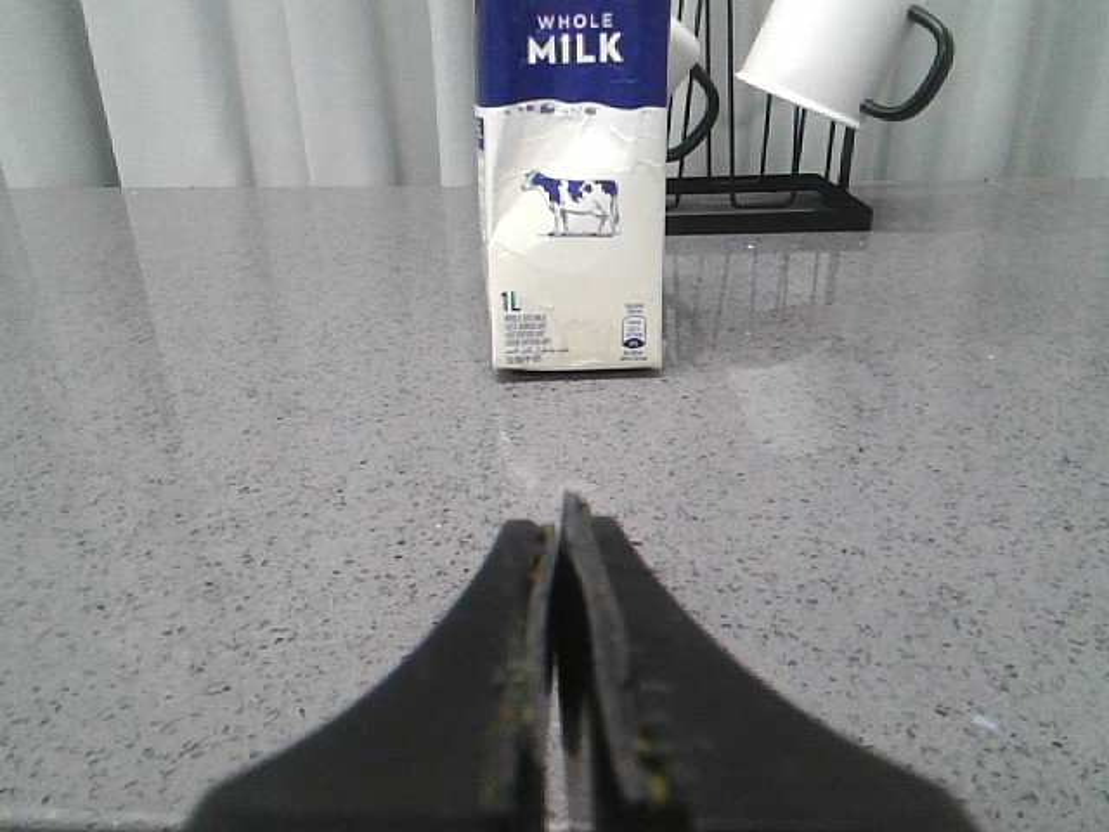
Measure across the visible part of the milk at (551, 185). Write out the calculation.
Physical size ≈ 7.3 cm
Opposite edges: (479, 185), (664, 185)
Size in the image = 664 − 479 = 185 px
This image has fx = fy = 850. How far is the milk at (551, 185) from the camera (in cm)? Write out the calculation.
Distance = focal length × physical size ÷ size in the image = 850 × 7.3 ÷ 185 = 33.5 cm
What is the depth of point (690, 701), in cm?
7.2
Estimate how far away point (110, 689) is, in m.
0.211
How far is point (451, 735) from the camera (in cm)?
6.6
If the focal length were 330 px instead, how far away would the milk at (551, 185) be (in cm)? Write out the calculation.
Distance = focal length × physical size ÷ size in the image = 330 × 7.3 ÷ 185 = 13.0 cm
